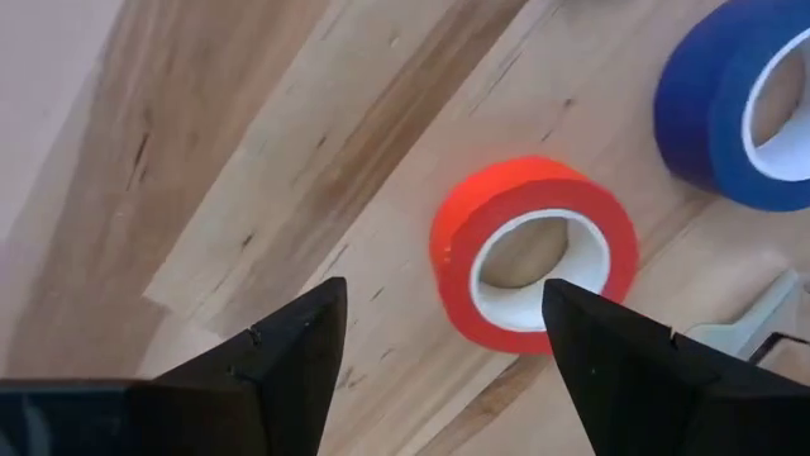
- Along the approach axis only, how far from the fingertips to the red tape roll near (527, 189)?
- 1.9cm
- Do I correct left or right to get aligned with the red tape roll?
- right
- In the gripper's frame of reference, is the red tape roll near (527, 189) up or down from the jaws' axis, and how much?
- 2.7cm up
